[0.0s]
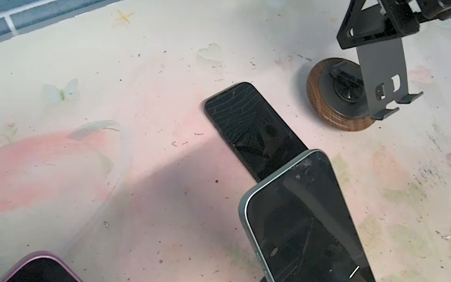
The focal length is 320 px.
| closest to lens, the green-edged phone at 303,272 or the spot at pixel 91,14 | The green-edged phone at 303,272 |
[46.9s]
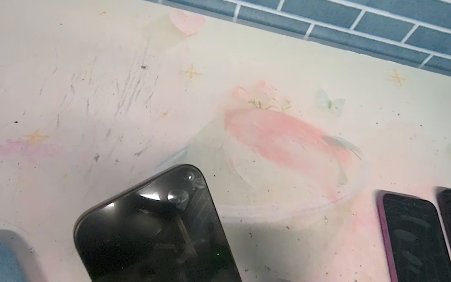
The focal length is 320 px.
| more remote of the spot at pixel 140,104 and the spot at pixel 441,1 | The spot at pixel 441,1 |
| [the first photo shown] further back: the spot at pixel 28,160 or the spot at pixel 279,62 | The spot at pixel 279,62 |
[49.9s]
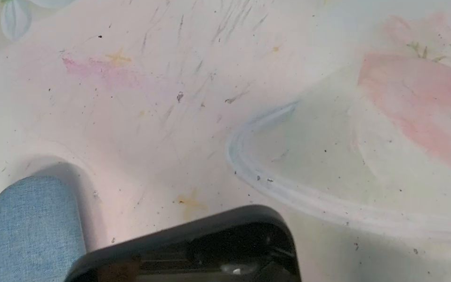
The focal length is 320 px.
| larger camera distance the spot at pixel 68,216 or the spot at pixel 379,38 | The spot at pixel 379,38 |
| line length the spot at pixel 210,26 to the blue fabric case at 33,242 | 21.6 cm |
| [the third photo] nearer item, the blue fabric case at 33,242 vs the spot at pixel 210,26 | The blue fabric case at 33,242 |
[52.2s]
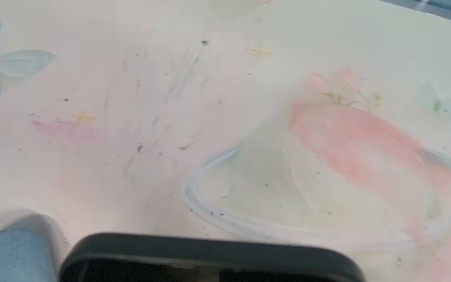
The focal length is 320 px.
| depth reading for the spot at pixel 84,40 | 35.2 cm |
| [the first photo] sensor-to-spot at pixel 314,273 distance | 19.6 cm |
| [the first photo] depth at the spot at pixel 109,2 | 49.3 cm |
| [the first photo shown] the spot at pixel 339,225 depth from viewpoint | 20.9 cm |
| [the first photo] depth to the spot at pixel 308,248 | 19.6 cm |
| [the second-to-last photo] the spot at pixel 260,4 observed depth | 29.9 cm |
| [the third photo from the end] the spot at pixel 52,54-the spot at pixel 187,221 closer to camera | The spot at pixel 187,221 |
